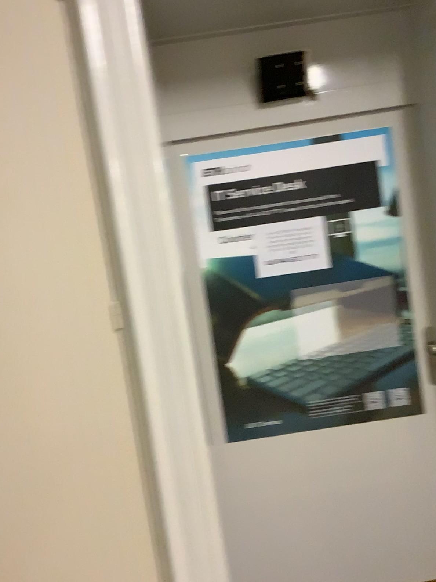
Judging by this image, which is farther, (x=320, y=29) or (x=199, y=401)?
(x=320, y=29)

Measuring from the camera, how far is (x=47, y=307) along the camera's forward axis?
5.69 ft

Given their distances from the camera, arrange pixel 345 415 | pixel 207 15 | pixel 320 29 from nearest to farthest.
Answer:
1. pixel 207 15
2. pixel 320 29
3. pixel 345 415

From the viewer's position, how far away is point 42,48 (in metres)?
1.68

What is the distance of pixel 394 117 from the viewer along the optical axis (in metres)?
2.30

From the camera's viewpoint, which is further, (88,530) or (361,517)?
(361,517)

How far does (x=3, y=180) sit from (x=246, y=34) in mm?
1116

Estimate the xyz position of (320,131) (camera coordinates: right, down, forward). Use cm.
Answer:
(41, -63, 231)

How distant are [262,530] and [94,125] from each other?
5.70 feet

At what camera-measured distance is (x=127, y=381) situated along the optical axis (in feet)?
5.77

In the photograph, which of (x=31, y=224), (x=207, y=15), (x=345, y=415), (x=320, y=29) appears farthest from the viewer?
(x=345, y=415)

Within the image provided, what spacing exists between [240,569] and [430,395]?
42.0 inches

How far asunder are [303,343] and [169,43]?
1.28 metres

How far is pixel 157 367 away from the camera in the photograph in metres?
1.72

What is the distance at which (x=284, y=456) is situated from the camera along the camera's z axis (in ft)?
7.95

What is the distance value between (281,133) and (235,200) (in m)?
0.32

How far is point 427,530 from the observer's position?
2445 millimetres

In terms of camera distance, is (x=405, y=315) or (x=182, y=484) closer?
(x=182, y=484)

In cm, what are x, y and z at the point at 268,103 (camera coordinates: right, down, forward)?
(20, -73, 228)

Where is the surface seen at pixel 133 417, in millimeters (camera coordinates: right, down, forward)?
(-255, 381, 1766)

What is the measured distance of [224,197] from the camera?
2339 mm

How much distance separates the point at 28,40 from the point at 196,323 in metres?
0.94

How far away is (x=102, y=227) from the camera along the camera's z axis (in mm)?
1723
